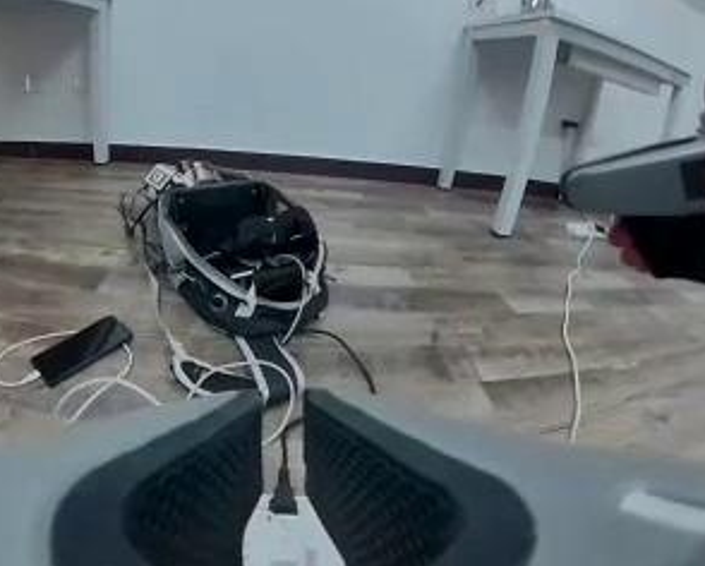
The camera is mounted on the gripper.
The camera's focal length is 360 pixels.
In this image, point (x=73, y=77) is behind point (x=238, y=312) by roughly 521 millimeters.
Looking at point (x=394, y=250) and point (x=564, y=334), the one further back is point (x=394, y=250).
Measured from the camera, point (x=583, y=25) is 904 millimeters away.
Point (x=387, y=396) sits 600 millimeters from the camera.
